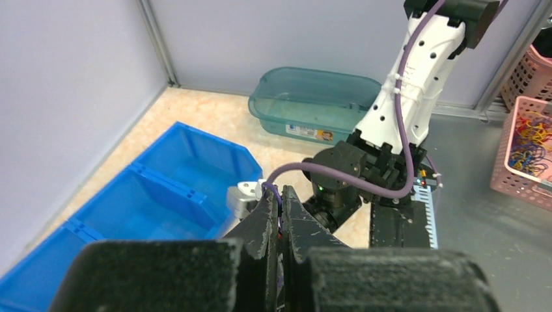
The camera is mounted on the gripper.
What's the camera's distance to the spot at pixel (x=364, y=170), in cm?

Looks like 34.6 cm.

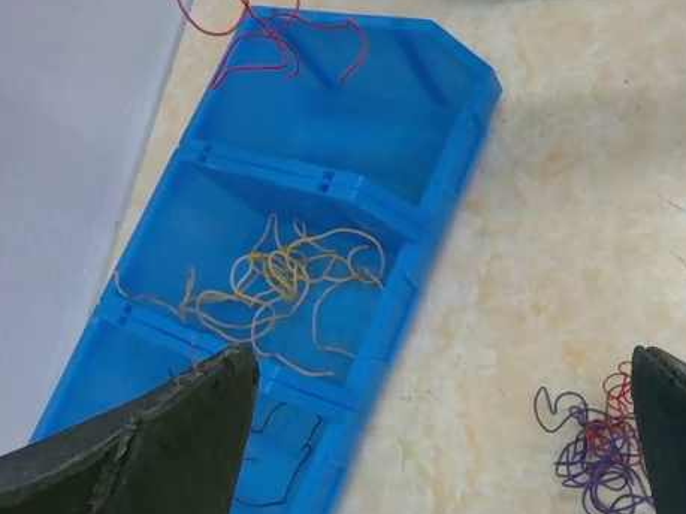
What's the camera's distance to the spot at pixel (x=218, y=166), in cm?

Looks like 57.3 cm.

